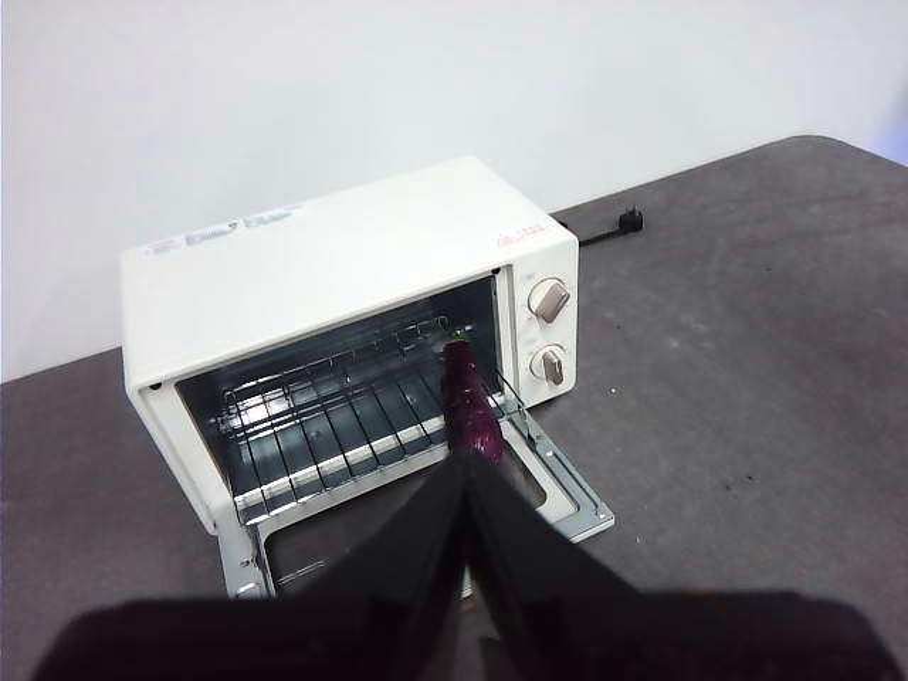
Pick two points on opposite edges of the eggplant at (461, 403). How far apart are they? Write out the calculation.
Real span ≈ 3.9 cm
Edge pixels: (444, 409), (486, 395)
Span in pixels = √((486 - 444)² + (409 - 395)²) = 44 px
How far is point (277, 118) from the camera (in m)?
0.760
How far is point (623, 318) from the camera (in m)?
0.772
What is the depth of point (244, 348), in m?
0.460
